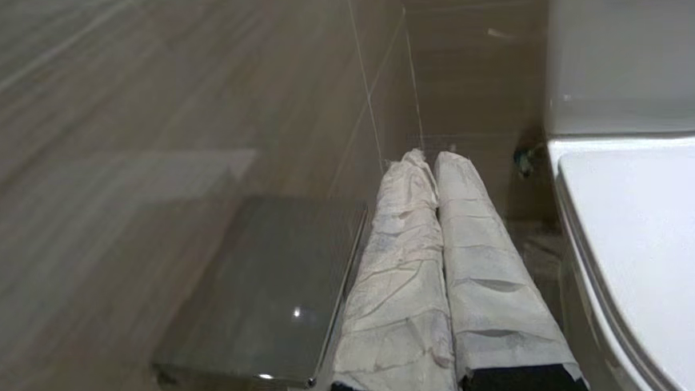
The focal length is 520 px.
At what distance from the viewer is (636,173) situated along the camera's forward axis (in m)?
0.709

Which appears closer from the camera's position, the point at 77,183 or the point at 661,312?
the point at 77,183

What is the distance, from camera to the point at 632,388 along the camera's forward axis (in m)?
0.513

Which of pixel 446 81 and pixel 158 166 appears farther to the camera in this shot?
pixel 446 81

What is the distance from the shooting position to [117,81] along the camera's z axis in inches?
11.78

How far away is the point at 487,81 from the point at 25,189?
0.922m

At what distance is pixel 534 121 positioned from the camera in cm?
106.4

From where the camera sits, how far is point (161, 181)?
0.335m

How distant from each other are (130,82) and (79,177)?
66 millimetres

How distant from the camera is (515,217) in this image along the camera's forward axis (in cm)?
123.3

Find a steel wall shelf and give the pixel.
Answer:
(269, 295)

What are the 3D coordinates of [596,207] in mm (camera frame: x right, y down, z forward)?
(335, 16, 676)

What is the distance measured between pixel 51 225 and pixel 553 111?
2.390 feet

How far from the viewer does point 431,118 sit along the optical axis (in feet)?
3.651

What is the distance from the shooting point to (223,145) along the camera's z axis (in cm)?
40.1

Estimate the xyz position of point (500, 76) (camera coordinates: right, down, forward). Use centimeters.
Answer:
(30.5, -23.7, 101.6)

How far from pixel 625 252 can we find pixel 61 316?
59.1 centimetres

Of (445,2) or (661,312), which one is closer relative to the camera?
(661,312)
